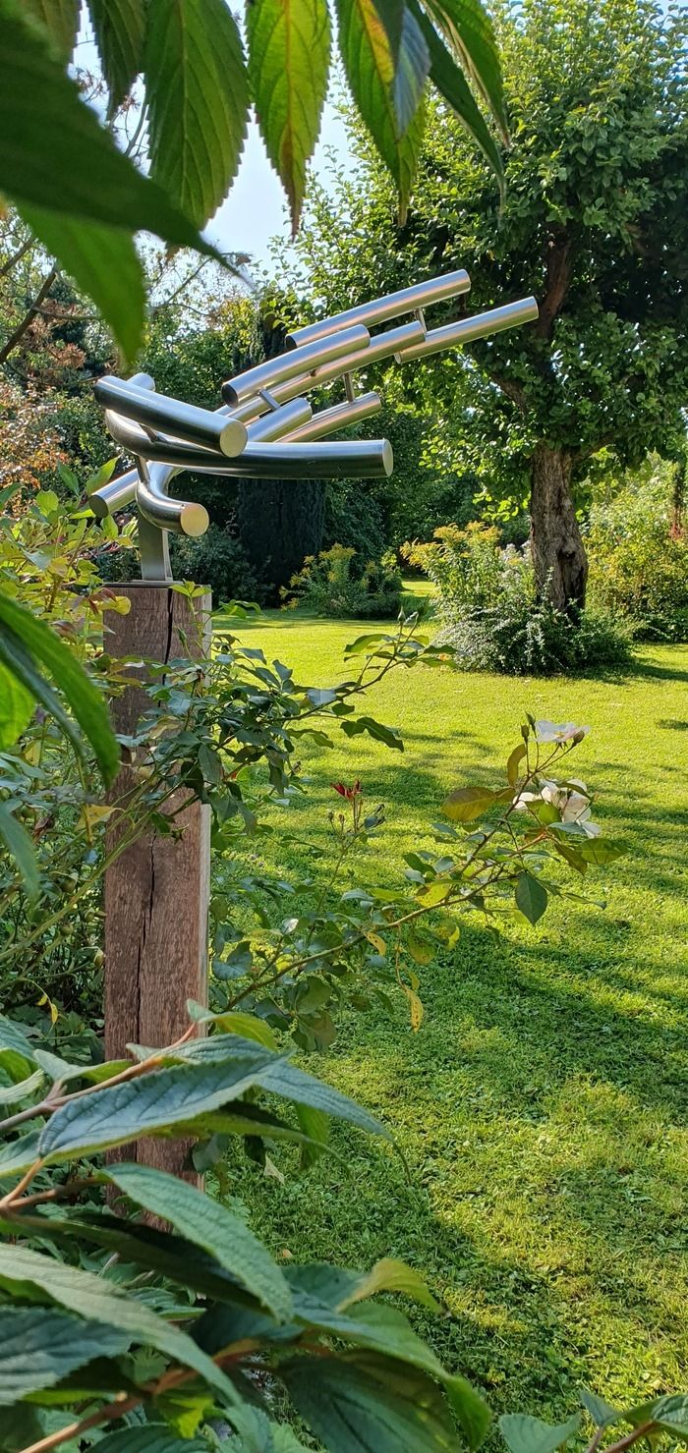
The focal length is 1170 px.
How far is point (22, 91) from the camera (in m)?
0.503
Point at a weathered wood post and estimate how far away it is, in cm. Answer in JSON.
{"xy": [153, 873], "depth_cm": 183.8}
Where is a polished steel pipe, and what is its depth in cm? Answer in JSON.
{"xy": [384, 307], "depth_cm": 188.8}
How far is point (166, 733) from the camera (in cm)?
186.3
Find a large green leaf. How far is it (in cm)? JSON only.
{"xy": [145, 1106], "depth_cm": 72.5}
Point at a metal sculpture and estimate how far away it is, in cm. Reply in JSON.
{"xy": [275, 413], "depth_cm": 156.2}
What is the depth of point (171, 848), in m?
1.846
